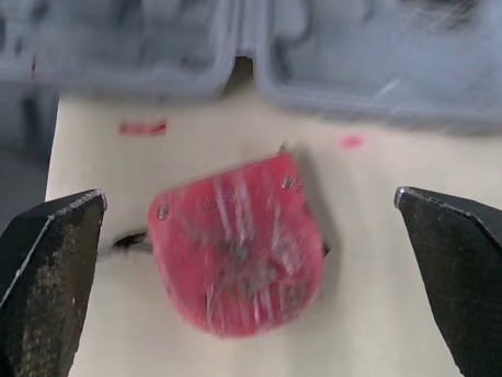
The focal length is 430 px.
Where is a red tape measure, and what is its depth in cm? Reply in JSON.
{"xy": [237, 249], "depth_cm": 15.1}
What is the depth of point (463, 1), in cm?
19.0
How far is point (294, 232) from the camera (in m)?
0.154
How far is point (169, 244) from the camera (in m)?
0.151
